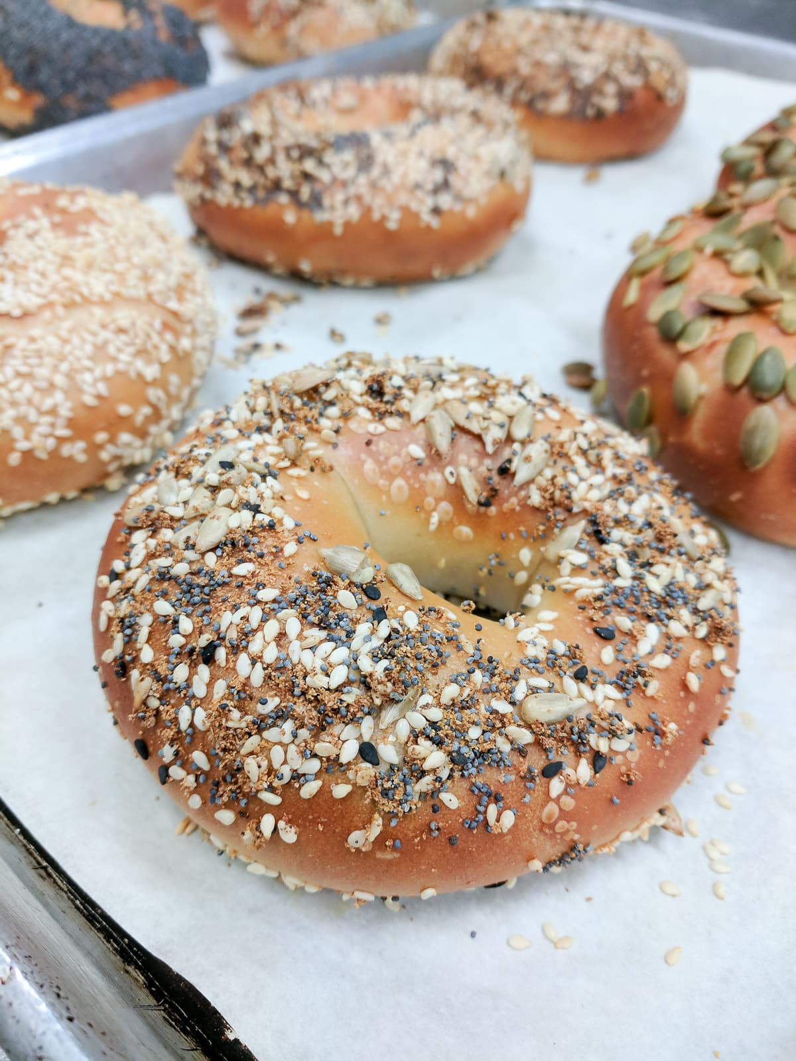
1. Range to the pumpkin seed seen at (x=759, y=437) in cm?
Somewhere near 20.8 cm.
2. Distance of the golden brown bagel crust seen at (x=396, y=662) from camera < 7 cm? Answer yes or no.
no
3. Figure out whether pixel (x=347, y=857) or pixel (x=314, y=390) is nearer the camera.
The nearer one is pixel (x=347, y=857).
4. Okay, pixel (x=723, y=834) versus pixel (x=18, y=347): which one's closer to the camera?
Pixel (x=723, y=834) sits closer.
5. distance from the golden brown bagel crust seen at (x=396, y=662) to the pumpkin seed seen at (x=759, y=437) in cm?
Somewhere around 9.1 cm.
